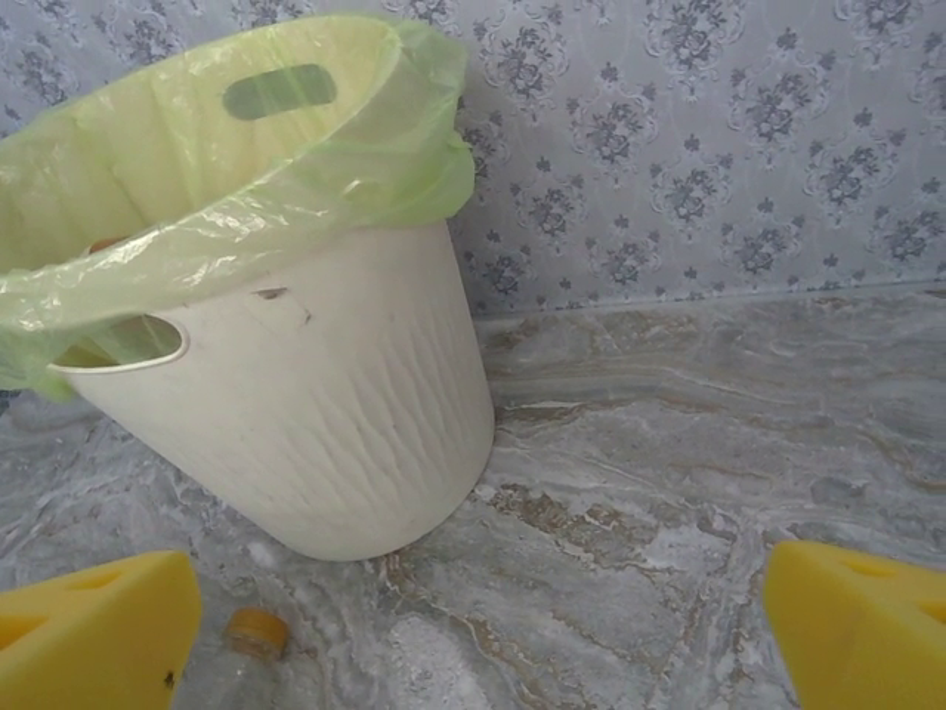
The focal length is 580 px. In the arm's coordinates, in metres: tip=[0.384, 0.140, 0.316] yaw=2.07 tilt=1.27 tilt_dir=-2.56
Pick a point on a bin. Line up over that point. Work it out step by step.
Bin: pixel (311, 414)
Spot straight below the gripper: below the image
Gap right in the image ≈ -0.118 m
Gap up in the image ≈ 0.155 m
Image right, in the arm's axes = (cos(yaw), sin(yaw)) = (cos(2.07), sin(2.07)) = (-0.479, 0.878)
Image up, in the arm's axes = (-sin(yaw), cos(yaw)) = (-0.878, -0.479)
Move = gap right * image right + gap up * image up = -0.118 * (-0.479, 0.878) + 0.155 * (-0.878, -0.479) = (-0.080, -0.178) m
Target = tip + move = (0.384, 0.140) + (-0.080, -0.178) = (0.304, -0.038) m
Length of the move = sqrt((-0.080)^2 + (-0.178)^2) = 0.195 m
Lined up before the move (within 0.02 m)? 0.195 >= 0.02, so no
